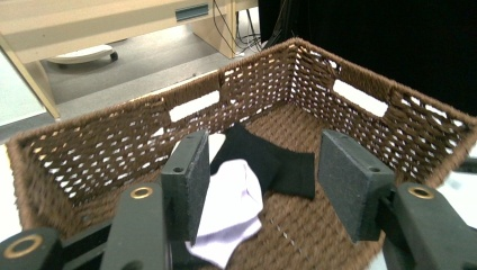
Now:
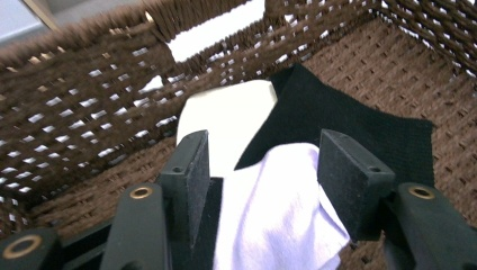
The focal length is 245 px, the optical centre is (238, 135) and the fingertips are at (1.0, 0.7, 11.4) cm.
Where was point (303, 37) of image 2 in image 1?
[243, 112]
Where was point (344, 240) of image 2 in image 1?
[259, 210]
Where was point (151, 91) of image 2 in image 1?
[157, 136]
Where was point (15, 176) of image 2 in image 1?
[73, 182]
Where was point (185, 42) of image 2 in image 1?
[177, 111]
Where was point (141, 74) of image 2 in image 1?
[154, 126]
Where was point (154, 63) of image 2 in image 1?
[161, 121]
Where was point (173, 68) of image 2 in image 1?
[170, 124]
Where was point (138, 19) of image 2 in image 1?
[158, 100]
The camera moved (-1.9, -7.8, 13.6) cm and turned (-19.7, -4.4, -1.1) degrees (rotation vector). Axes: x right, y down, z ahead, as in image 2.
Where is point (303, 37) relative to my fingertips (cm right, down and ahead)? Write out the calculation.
In image 1: (243, 112)
Lens distortion: small
Corrected for the turn = (243, 112) rotated by (19.7, 4.4, 1.1) degrees = (265, 20)
Parallax in x = 265 - 303 = -38 px
Pixels from centre = 265 - 238 = 27 px
Depth = (focal length * move right - pixels from centre * move ahead) / parallax = (245 * (-1.9) - 27 * 13.6) / (-38) = (-465.5 - 367.2) / (-38) = -832.7 / (-38) = 21.9 cm
Right of the camera = (x - centre x) * depth / focal length = (303 - 238) * 21.9 / 245 = 5.8 cm
Down from the camera = (y - centre y) * depth / focal length = (37 - 135) * 21.9 / 245 = -8.8 cm
Offset = (right, down, depth) - fingertips = (5.8, -8.8, 21.9) - (1.0, 0.7, 11.4) = (4.8, -9.5, 10.5) cm
Between the fingers? no
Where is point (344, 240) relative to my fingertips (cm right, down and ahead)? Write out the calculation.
In image 1: (259, 210)
Lens distortion: small
Corrected for the turn = (259, 210) rotated by (19.7, 4.4, 1.1) degrees = (276, 124)
Parallax in y = 124 - 240 = -116 px
Pixels from centre = 124 - 135 = -11 px
Depth = (focal length * move down - pixels from centre * move ahead) / parallax = (245 * (-7.8) - (-11) * 13.6) / (-116) = (-1911 - (-149.6)) / (-116) = -1761.4 / (-116) = 15.2 cm
Right of the camera = (x - centre x) * depth / focal length = (344 - 238) * 15.2 / 245 = 6.6 cm
Down from the camera = (y - centre y) * depth / focal length = (240 - 135) * 15.2 / 245 = 6.5 cm
Offset = (right, down, depth) - fingertips = (6.6, 6.5, 15.2) - (1.0, 0.7, 11.4) = (5.6, 5.8, 3.8) cm
Between the fingers? no
